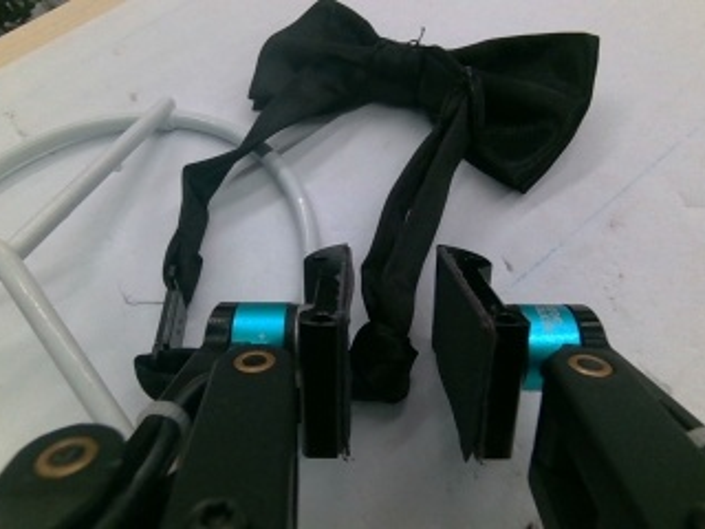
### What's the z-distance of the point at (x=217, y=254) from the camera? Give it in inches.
Around 5.2 in.

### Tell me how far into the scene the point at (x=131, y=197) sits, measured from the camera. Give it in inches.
The point at (x=131, y=197) sits about 5.8 in away.

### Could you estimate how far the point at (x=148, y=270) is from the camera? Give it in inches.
I'd say 5.3 in.

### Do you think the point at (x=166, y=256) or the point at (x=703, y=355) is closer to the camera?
It's the point at (x=703, y=355).

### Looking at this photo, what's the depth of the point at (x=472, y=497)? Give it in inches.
Roughly 3.7 in from the viewpoint.

